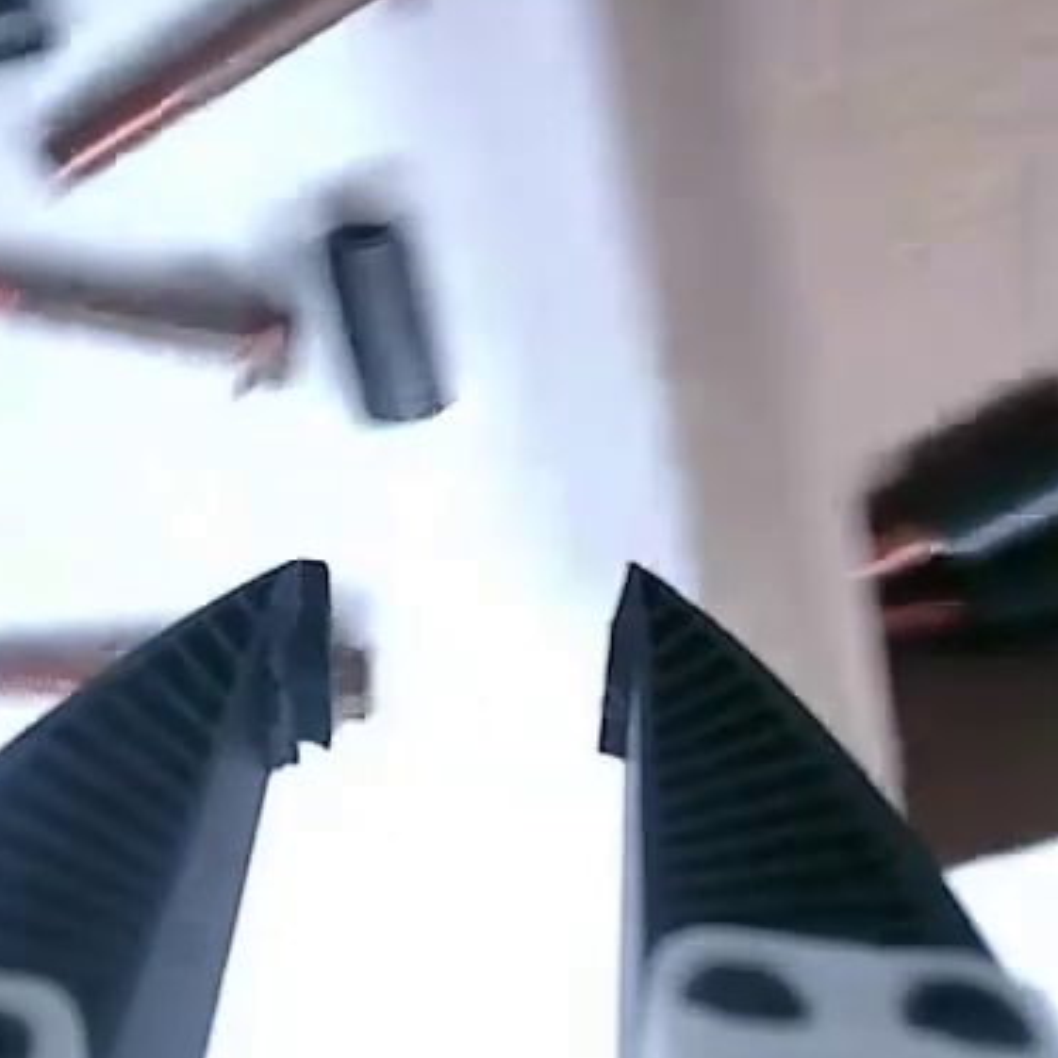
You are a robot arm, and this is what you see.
What's the biggest dimension of the sleeve (mm)? No need to be exact.
~36 mm

What's the grasp width for the sleeve (mm)? No need to be exact.
~14 mm

From this vantage point, how far off is the sleeve (mm)? No need to be exact.
~215 mm

What's the 3D distance the box near (x=898, y=89) to the sleeve near (x=383, y=321) (mm)? No need to be exact.
~104 mm

What's the distance to the box from the camera position (mm)? No need to be exact.
~232 mm

